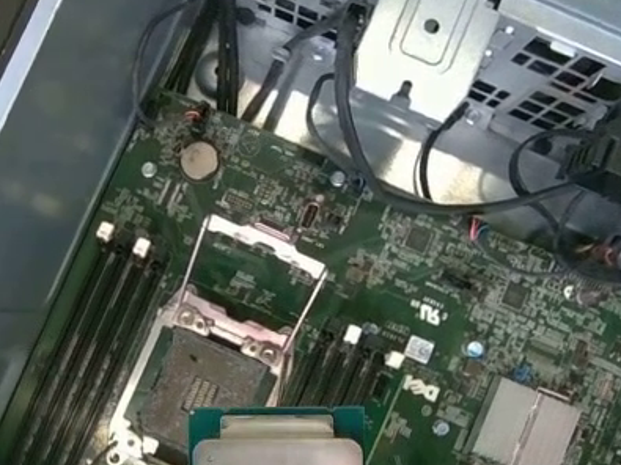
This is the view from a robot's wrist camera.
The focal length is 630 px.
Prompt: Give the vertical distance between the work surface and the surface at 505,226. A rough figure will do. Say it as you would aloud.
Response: Zero centimetres.

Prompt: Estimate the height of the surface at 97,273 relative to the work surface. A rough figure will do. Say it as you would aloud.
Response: Two centimetres.

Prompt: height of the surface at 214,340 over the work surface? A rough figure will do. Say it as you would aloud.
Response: Two centimetres.

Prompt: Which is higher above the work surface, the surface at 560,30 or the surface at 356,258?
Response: The surface at 560,30.

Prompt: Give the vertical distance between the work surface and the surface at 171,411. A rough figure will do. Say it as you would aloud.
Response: Two centimetres.

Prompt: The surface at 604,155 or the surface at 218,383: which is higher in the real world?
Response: The surface at 604,155.

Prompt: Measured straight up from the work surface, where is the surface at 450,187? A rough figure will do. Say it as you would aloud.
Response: Zero centimetres.

